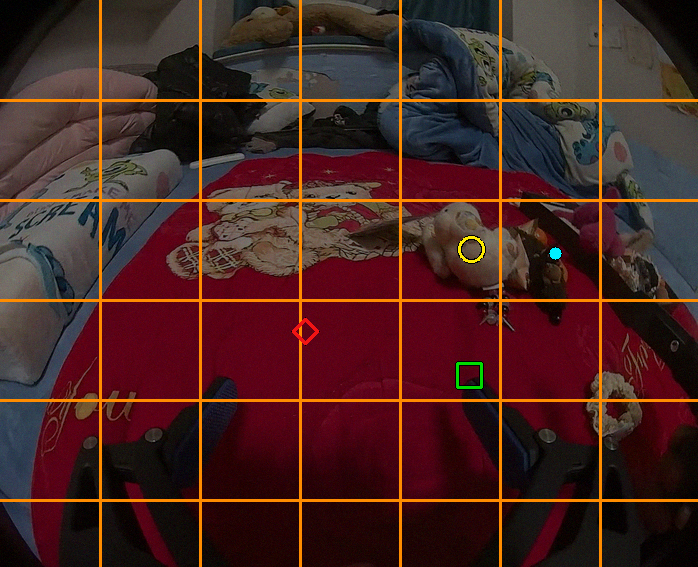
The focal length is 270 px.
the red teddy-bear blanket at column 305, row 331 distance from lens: 172 millimetres
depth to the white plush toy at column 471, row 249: 197 millimetres
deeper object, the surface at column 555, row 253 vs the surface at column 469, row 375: the surface at column 555, row 253
